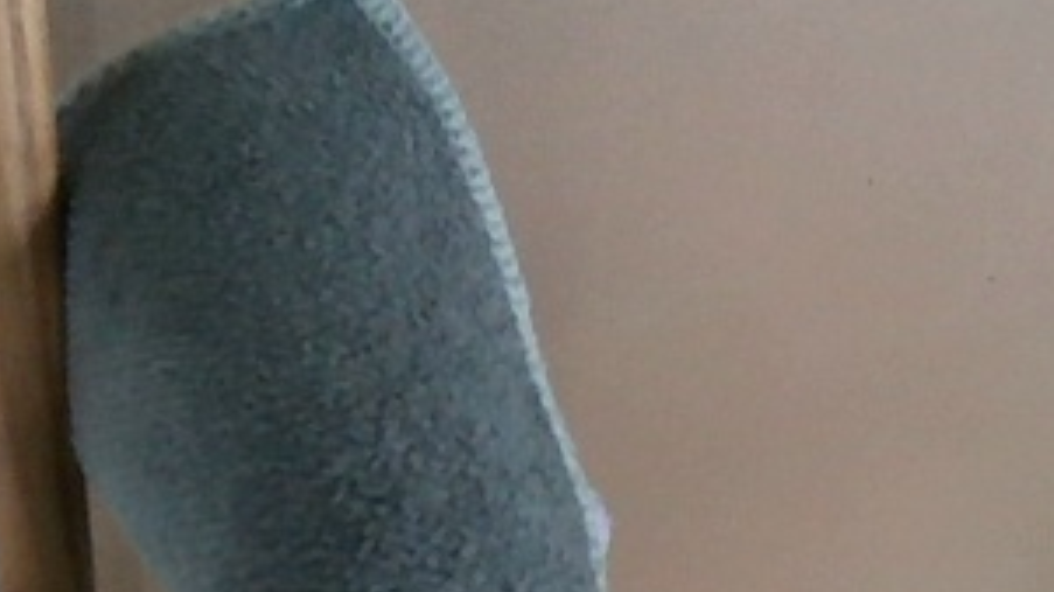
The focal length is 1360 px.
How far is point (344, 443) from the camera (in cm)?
15.5
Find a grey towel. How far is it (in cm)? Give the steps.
Position in the image: (320, 429)
Edges: (132, 533), (547, 393)
Span in pixels = √((547 − 132)² + (533 − 393)²) = 438 px
True span ≈ 5.4 cm
Depth = focal length × true span / span in pixels = 1360 × 5.4 / 438 = 16.8 cm
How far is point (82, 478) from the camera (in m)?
0.199
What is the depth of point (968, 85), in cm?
43.6
